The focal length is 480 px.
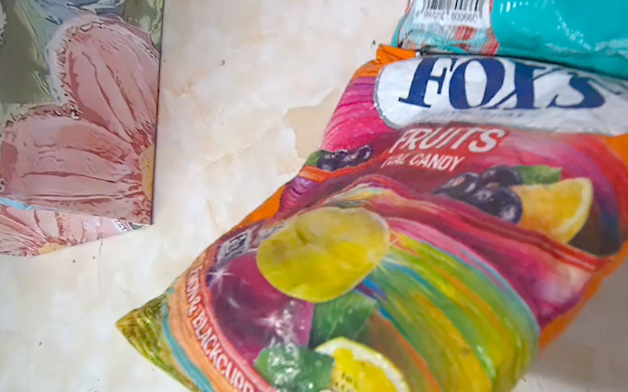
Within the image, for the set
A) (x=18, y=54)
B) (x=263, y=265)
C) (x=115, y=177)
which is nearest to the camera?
(x=263, y=265)

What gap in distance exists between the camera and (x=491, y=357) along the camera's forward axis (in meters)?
0.08

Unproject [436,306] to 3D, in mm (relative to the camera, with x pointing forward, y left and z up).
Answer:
(86, -23, -19)

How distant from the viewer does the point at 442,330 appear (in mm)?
84

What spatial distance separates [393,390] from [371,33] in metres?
0.17

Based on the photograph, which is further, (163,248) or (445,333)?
(163,248)

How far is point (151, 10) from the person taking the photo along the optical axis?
29.7 cm

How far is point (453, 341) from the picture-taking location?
83 millimetres

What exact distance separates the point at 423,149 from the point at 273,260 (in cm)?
4.5

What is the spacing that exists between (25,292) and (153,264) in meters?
0.11

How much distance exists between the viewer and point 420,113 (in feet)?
0.45

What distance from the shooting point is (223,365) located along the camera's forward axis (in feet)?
0.33

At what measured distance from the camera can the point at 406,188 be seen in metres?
0.11

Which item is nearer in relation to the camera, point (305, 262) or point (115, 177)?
point (305, 262)

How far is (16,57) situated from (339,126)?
0.466ft

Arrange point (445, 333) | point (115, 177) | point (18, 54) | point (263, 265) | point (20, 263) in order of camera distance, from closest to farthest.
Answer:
point (445, 333), point (263, 265), point (18, 54), point (115, 177), point (20, 263)

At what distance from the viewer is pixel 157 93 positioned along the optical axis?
0.29 m

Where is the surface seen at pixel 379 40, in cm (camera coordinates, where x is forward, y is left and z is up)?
(21.2, -3.0, 6.4)

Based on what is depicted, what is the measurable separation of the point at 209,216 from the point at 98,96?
0.234 feet

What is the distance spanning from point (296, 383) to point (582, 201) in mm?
70

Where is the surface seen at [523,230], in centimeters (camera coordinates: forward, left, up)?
(9.4, -4.4, -0.7)

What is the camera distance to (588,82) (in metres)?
0.12

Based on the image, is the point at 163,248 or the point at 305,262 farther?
the point at 163,248
